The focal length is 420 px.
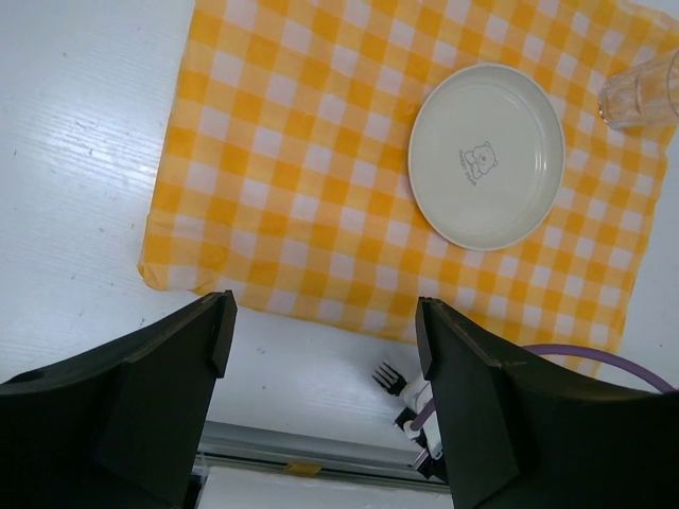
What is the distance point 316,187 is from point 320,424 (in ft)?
0.849

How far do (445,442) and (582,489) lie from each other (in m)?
0.065

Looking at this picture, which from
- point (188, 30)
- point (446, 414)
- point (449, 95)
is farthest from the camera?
point (449, 95)

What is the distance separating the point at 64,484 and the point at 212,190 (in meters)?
0.341

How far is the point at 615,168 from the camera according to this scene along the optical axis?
20.48 inches

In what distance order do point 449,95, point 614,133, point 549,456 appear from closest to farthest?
point 549,456, point 449,95, point 614,133

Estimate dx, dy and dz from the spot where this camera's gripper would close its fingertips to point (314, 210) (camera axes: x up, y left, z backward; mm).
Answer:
(65, 19, -272)

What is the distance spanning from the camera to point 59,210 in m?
0.361

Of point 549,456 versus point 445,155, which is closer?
point 549,456

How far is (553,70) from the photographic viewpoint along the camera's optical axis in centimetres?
48.1

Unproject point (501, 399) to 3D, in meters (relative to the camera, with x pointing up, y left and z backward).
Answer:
(-0.026, -0.030, -0.077)

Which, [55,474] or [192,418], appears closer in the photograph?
[55,474]

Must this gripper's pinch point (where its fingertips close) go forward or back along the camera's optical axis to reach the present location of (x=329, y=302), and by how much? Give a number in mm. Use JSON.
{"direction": "forward", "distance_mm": 277}

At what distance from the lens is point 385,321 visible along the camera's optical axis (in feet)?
1.477

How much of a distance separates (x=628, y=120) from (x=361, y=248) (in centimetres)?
36.7

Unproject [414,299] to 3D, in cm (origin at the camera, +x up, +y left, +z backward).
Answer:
(-4.5, -8.2, -45.8)

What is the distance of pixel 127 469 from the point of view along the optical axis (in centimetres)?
8.4

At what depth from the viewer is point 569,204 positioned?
0.511 meters

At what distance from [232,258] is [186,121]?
0.130 metres

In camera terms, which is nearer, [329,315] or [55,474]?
[55,474]

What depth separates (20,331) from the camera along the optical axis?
36.5 cm

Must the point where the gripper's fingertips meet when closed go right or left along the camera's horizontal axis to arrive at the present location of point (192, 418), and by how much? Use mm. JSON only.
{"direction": "left", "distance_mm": 36}

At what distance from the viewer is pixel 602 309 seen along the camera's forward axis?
53.8 centimetres

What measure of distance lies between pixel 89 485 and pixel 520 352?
89 millimetres

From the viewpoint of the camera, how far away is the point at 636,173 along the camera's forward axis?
528mm

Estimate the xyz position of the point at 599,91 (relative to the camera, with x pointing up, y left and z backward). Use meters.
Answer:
(0.205, -0.320, -0.506)

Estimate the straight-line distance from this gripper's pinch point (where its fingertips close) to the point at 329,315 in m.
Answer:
0.283
